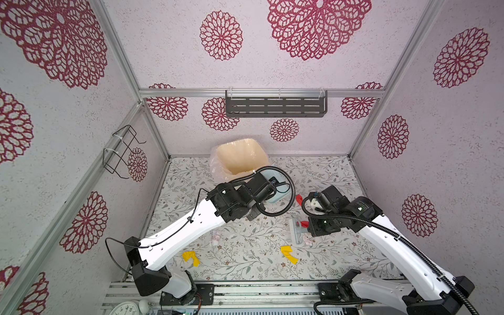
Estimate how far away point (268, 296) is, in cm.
75.9
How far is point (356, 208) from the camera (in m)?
0.488
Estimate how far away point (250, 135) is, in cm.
117.0
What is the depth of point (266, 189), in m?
0.501
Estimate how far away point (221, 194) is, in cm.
45.3
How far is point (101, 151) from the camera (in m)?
0.726
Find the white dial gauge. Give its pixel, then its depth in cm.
(127, 308), 69.4 cm
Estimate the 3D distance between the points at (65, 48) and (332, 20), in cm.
90.1
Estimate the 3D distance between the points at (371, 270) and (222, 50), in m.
1.112
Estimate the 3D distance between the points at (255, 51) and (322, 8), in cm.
27.9
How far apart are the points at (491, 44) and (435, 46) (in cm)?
18.9
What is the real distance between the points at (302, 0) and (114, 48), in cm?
73.6
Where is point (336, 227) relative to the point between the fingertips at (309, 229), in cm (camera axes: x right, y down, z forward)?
3.0, -5.1, -15.9
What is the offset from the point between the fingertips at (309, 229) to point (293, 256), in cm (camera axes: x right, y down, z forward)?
-3.9, 15.1, 11.3
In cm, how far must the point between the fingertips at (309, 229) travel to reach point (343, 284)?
21.0
